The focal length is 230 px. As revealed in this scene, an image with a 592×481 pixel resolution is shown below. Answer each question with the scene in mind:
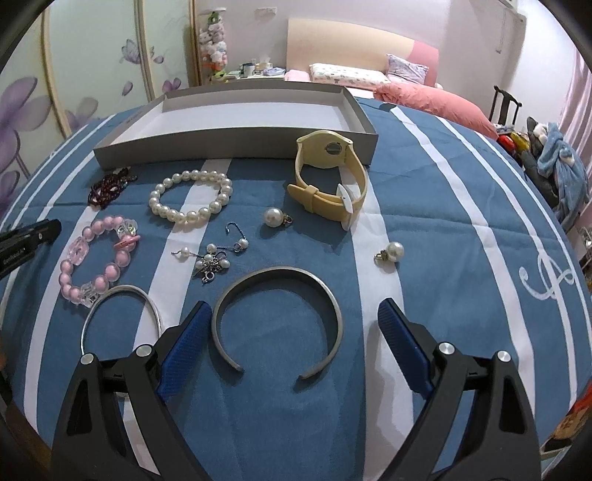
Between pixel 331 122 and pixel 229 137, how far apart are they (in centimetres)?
15.0

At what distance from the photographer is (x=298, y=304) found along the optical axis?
4.84 inches

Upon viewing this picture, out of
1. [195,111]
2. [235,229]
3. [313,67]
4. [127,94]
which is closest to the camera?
[235,229]

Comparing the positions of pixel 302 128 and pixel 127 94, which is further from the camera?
pixel 127 94

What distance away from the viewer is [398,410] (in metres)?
0.09

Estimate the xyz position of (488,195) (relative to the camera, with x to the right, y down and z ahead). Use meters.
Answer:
(0.244, -0.057, 0.207)

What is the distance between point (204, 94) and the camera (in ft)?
1.02

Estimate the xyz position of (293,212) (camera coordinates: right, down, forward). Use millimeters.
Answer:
(-2, -20, 166)

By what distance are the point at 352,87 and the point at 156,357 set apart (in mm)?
1869

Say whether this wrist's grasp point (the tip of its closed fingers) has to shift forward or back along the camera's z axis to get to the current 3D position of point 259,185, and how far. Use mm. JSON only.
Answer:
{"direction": "forward", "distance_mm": 54}

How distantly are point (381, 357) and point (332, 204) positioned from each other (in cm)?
9.8

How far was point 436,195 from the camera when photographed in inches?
7.55

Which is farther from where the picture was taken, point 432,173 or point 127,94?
point 127,94

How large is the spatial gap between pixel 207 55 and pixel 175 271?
7.201 ft

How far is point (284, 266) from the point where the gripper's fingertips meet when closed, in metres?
0.02

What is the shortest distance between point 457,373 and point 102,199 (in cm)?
28.6

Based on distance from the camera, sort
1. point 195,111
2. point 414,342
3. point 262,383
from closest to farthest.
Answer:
point 414,342
point 262,383
point 195,111

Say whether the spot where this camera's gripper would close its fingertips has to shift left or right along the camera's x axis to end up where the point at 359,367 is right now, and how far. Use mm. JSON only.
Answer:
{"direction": "right", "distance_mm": 32}

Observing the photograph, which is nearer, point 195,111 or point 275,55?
point 195,111

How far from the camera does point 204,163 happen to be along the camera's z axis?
20.3 cm

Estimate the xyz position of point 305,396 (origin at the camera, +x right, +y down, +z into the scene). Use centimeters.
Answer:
(0.5, 7.5, 9.2)

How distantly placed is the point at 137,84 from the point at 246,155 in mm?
1505

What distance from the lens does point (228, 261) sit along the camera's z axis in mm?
134

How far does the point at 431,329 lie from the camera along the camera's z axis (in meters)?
0.11

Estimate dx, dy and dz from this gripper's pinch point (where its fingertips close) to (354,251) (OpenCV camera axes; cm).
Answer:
(3.8, -2.9, 1.7)

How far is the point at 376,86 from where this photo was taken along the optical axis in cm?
140.7

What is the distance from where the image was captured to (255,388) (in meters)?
0.09
